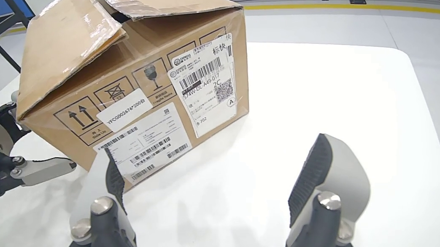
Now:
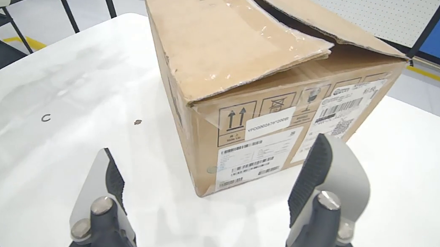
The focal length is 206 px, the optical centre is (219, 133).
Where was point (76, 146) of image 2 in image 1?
hidden
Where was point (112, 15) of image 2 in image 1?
hidden
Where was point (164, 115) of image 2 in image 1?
hidden
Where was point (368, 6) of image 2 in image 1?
out of view
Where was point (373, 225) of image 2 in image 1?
[286, 166]
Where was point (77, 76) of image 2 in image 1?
hidden
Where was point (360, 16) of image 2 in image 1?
out of view
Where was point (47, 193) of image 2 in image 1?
out of view
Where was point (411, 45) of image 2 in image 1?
out of view
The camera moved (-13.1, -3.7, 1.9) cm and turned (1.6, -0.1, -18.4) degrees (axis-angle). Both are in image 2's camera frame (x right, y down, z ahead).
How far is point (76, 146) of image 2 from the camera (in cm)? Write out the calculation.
In image 1: hidden, so can't triangulate
Depth by eye ≈ 32.1 cm
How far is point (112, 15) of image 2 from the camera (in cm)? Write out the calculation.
In image 1: hidden, so can't triangulate
Depth by eye ≈ 80.4 cm
